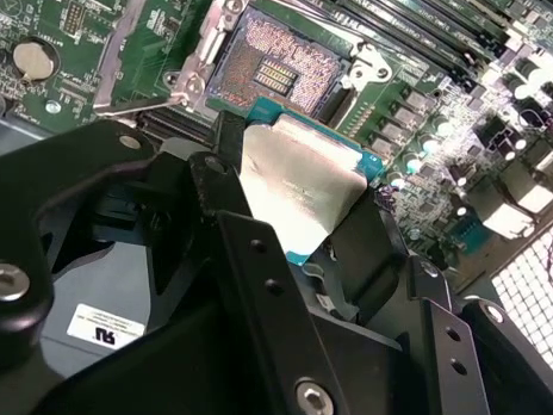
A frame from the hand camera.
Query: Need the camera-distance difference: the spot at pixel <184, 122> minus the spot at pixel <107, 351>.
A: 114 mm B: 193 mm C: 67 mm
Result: C
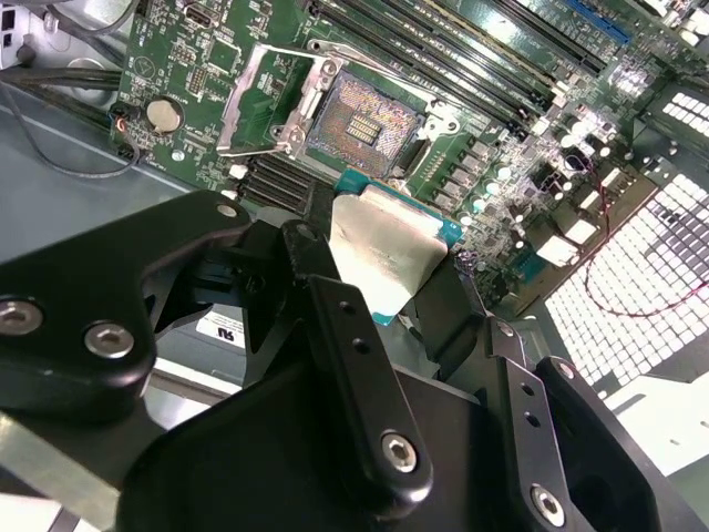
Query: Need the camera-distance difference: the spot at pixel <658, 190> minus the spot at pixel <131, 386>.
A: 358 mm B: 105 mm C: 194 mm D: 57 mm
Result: C
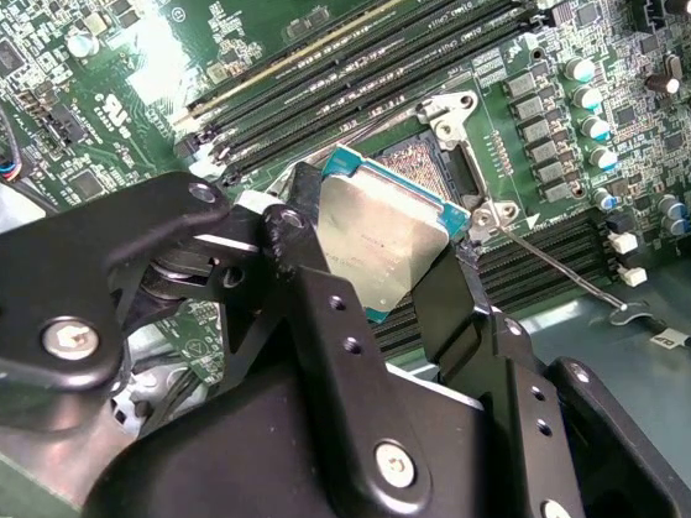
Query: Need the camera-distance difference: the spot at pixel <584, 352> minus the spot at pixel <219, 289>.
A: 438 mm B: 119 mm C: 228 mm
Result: B
